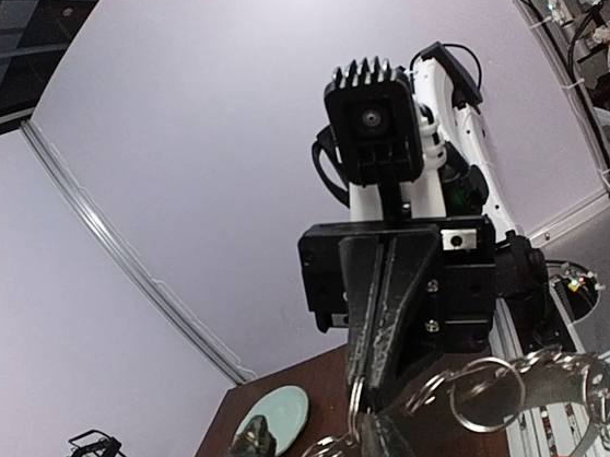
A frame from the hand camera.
Query: Give the depth of the spot at pixel column 149, row 425 relative to the camera. Tell me briefly.
Result: That's 27.8 inches.
Query: The spot at pixel column 102, row 177 from the spot at pixel column 116, row 249, distance? Tell me briefly.
Result: roughly 7.5 inches
Query: For the spot at pixel column 102, row 177 and the spot at pixel column 395, row 262, whose distance to the camera is larger? Tell me briefly.
Result: Probably the spot at pixel column 102, row 177.
Query: Let me know the depth of the spot at pixel column 468, row 160. Tell me briefly.
Result: I'd say 17.1 inches.
Query: Determine the distance from the spot at pixel column 56, row 39 to the spot at pixel column 468, row 160. Tell me briefly.
Result: Around 123.0 inches, point to point.
Query: i need the depth for the spot at pixel column 56, row 39
Tell me briefly.
Result: 86.2 inches from the camera.
